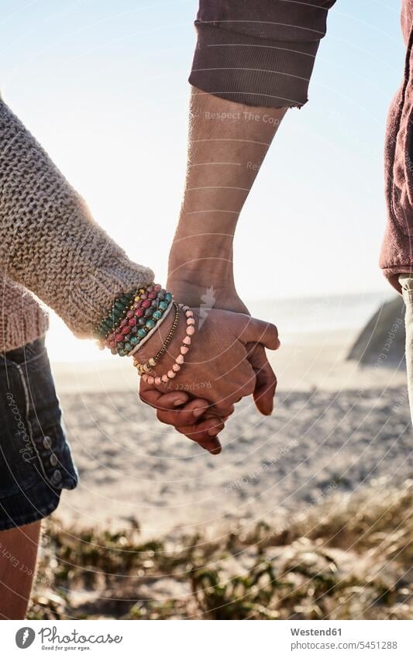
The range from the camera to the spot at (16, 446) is ninety-six centimetres.
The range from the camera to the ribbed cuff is one hundred five centimetres.
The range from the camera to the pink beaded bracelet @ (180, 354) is ninety-six centimetres.
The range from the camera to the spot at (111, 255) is ninety centimetres.
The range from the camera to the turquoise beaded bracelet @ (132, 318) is ninety-one centimetres.
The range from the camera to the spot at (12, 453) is ninety-five centimetres.
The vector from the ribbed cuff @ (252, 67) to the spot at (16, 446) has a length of forty-three centimetres.
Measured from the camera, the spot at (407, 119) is eighty-nine centimetres away.
